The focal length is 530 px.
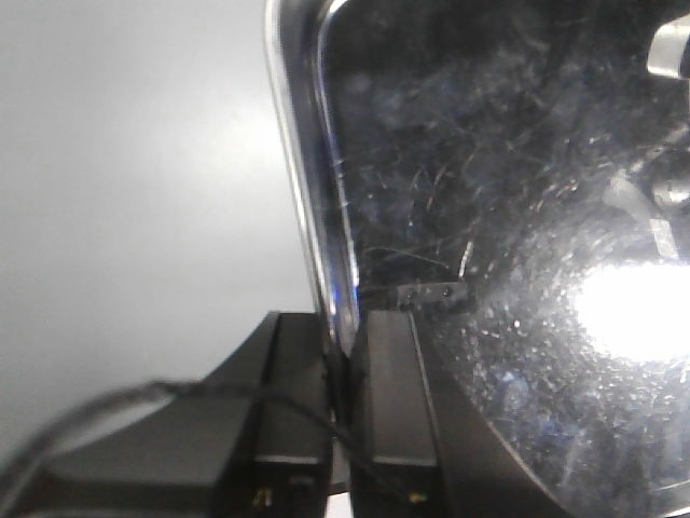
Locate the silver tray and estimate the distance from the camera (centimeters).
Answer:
(507, 216), 16.6 centimeters

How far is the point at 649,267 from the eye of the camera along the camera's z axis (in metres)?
0.17

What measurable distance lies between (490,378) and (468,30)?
10.5 centimetres

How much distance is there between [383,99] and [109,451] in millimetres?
120

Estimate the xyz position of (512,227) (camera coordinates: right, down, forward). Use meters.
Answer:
(0.056, -0.002, 0.167)

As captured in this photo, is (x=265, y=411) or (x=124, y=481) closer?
(x=124, y=481)

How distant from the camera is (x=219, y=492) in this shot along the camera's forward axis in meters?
0.06

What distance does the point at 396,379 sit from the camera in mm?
92

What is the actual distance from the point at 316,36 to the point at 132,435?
0.379 ft

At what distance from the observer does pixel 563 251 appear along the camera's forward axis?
0.17m

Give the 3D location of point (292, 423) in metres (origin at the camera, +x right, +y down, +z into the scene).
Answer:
(-0.006, 0.029, 0.082)

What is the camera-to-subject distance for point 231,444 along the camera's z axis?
6.6 cm

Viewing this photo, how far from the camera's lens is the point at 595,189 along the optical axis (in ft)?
0.54

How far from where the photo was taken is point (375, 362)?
3.84 inches

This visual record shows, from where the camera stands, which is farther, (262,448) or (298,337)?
(298,337)

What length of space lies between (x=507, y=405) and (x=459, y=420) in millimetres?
96

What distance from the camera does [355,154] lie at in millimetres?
156

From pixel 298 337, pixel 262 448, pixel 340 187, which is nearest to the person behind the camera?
pixel 262 448
